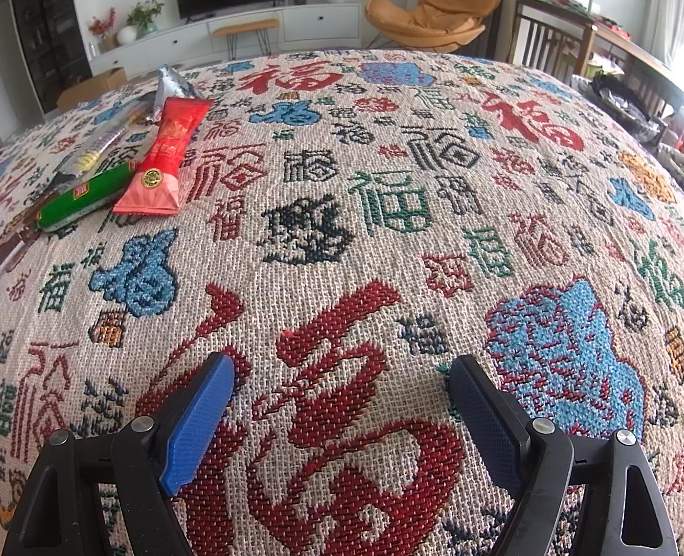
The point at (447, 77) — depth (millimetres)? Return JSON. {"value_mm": 322}
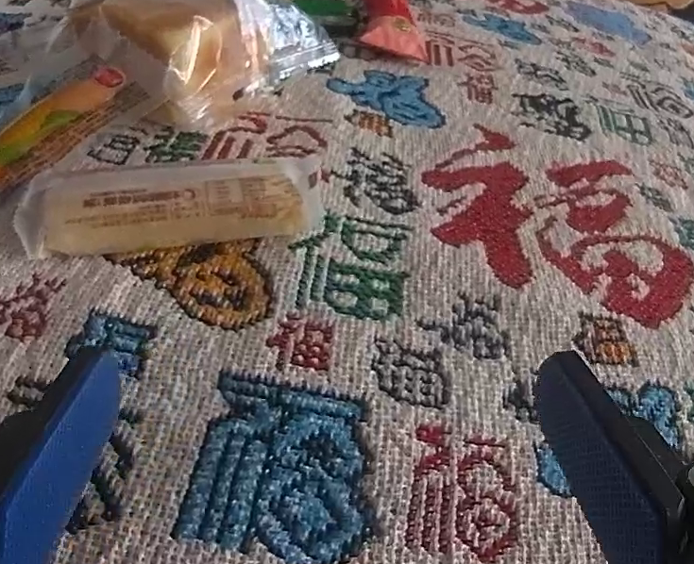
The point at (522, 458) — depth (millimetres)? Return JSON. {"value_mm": 150}
